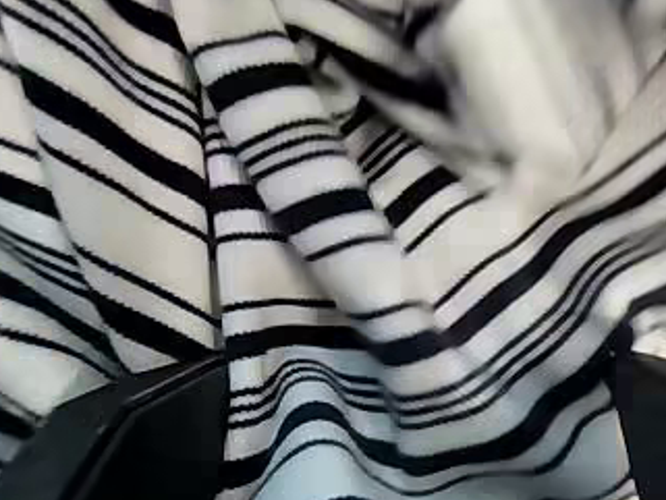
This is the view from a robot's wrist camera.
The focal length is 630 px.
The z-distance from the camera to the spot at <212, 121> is 10 cm.
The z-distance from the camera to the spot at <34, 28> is 9 cm.
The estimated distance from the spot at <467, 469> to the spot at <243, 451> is 3 cm.
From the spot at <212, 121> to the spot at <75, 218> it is 2 cm.
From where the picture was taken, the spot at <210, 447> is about 9 cm away.
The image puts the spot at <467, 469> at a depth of 9 cm.
